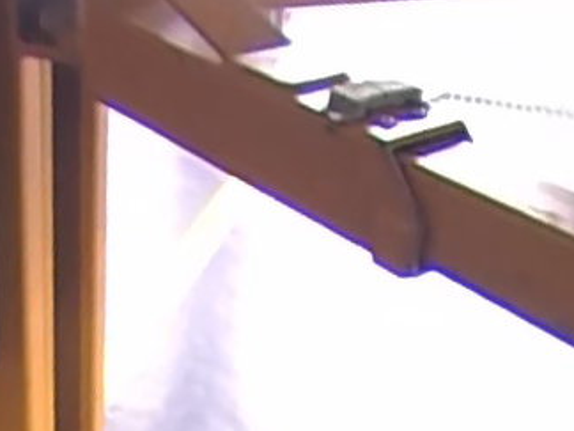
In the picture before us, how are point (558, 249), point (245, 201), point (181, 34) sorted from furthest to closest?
point (245, 201), point (181, 34), point (558, 249)

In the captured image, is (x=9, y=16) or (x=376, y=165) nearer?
(x=376, y=165)

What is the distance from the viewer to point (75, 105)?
4.520ft

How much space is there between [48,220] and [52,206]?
33 millimetres

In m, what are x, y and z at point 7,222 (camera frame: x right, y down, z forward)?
(-0.357, 0.009, 1.305)

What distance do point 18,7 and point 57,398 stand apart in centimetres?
70.2

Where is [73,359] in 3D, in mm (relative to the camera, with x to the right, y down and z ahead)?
(-341, 230, 1637)

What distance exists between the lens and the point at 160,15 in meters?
1.04

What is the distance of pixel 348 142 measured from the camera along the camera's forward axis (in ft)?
2.65

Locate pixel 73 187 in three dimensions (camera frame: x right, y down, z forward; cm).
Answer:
(-31.5, -4.2, 151.0)

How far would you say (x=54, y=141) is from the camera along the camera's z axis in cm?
148.0

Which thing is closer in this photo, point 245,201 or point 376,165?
point 376,165

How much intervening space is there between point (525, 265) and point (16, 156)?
0.75 metres

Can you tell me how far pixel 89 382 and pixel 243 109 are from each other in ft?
3.08

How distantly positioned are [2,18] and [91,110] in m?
0.24

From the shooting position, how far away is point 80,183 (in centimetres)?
150.3

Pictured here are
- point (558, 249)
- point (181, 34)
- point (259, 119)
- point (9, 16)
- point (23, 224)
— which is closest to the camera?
point (558, 249)

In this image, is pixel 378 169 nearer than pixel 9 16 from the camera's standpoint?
Yes

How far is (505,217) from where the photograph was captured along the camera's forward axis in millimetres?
747

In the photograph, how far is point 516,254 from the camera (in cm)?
74.0

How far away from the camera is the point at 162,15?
3.415 ft

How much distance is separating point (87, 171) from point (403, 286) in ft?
3.86

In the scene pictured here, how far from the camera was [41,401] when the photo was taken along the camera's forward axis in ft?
5.16
